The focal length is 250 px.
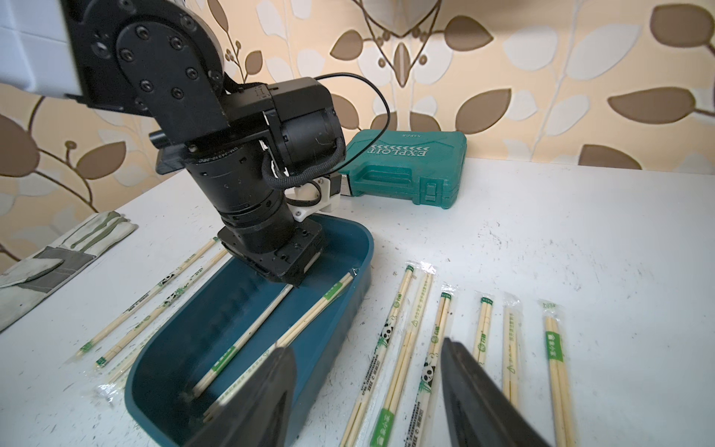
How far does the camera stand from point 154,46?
0.14m

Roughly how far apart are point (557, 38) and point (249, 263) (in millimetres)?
562

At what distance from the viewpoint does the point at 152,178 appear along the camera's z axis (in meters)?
0.70

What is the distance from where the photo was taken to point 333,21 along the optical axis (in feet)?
1.78

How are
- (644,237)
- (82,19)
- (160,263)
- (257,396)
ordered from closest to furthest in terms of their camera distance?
(257,396), (82,19), (644,237), (160,263)

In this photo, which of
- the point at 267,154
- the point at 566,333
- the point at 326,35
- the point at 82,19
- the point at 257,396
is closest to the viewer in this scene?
the point at 257,396

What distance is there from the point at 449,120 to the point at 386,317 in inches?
17.05

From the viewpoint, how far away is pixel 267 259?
0.26 metres

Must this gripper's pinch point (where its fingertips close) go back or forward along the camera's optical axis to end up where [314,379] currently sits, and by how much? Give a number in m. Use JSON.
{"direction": "forward", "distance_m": 0.128}

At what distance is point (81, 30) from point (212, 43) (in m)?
0.06

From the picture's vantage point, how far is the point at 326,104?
20.7 cm

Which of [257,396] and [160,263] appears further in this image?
[160,263]

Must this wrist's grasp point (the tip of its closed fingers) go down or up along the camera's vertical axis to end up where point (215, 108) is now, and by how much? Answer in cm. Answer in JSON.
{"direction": "up", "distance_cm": 11.9}

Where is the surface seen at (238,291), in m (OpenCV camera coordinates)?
(-0.164, 0.088, 0.329)

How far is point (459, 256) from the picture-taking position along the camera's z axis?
0.35 m

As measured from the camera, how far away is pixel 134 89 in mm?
145

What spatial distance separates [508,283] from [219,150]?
33.3 cm

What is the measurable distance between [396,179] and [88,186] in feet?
2.37

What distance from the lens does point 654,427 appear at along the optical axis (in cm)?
19.7

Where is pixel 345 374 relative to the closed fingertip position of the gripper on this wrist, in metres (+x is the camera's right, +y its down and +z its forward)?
(-0.019, 0.098, 0.162)

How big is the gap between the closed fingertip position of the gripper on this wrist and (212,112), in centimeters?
17.0

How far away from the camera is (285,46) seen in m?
0.62

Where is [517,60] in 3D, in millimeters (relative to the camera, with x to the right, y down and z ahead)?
(274, -264, 445)

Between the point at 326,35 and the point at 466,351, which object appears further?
the point at 326,35

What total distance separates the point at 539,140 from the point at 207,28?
56.2cm

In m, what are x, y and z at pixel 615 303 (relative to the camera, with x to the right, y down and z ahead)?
(0.275, 0.086, 0.272)
